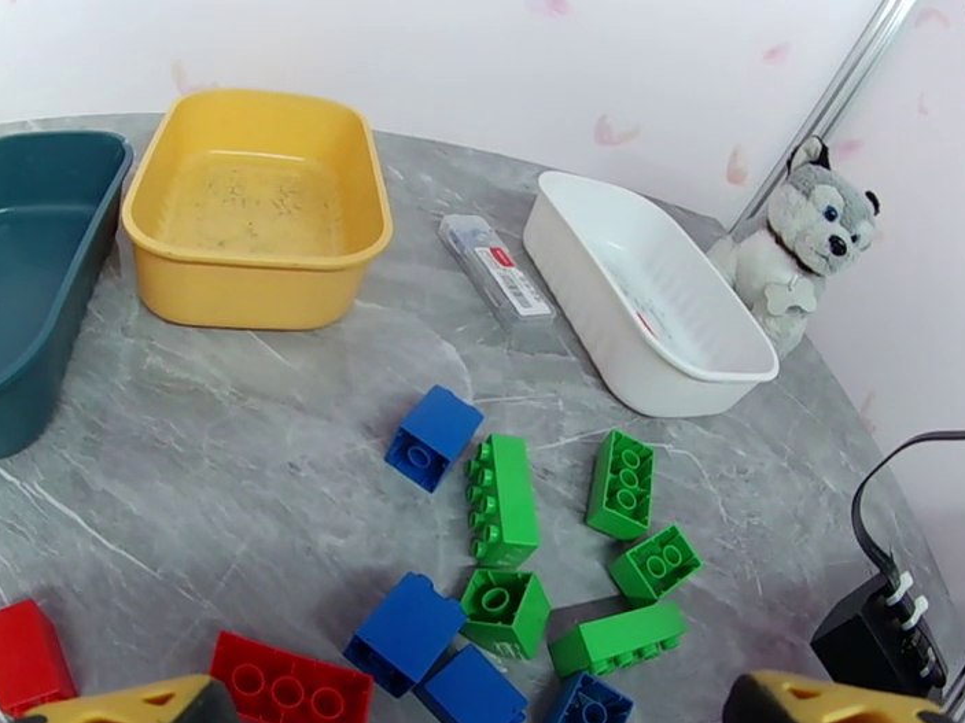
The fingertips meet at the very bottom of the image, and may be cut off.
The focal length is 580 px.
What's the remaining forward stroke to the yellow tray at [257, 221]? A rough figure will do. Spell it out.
three hundred forty-seven millimetres
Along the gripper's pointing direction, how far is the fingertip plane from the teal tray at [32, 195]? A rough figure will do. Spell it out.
two hundred seventy-eight millimetres
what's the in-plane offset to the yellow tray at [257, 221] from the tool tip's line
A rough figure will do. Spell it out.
left one hundred sixty-six millimetres / up forty-six millimetres
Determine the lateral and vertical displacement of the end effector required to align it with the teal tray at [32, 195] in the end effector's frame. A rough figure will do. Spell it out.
left three hundred thirty-three millimetres / up one hundred four millimetres
